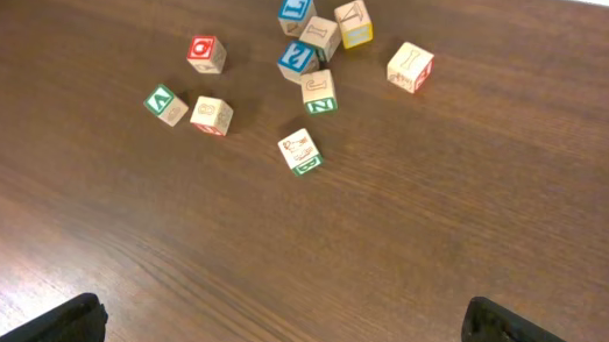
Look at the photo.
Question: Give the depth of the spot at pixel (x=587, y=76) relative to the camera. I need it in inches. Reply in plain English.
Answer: Somewhere near 14 inches.

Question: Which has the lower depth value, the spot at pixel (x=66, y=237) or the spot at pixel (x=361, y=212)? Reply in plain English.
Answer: Going with the spot at pixel (x=361, y=212).

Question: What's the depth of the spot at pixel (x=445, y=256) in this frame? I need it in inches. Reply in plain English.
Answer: Estimated at 13 inches.

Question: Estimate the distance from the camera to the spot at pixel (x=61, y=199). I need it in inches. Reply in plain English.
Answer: 18 inches or so.

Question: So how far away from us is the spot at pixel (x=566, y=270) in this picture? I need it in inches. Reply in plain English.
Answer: Looks like 12 inches.

